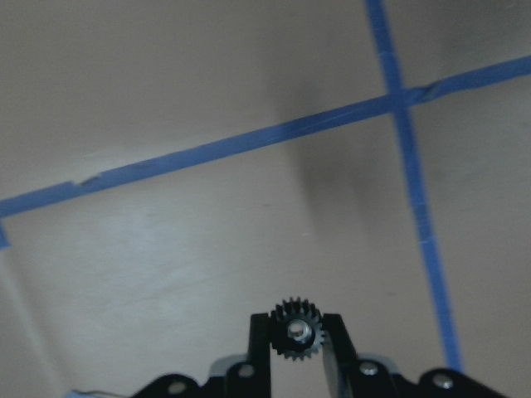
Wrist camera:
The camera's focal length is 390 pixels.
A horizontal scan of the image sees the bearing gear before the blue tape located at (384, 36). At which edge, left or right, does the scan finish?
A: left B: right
B
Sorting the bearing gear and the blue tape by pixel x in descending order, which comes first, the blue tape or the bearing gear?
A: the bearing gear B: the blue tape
B
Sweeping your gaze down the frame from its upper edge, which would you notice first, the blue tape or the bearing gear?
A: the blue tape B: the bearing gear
A
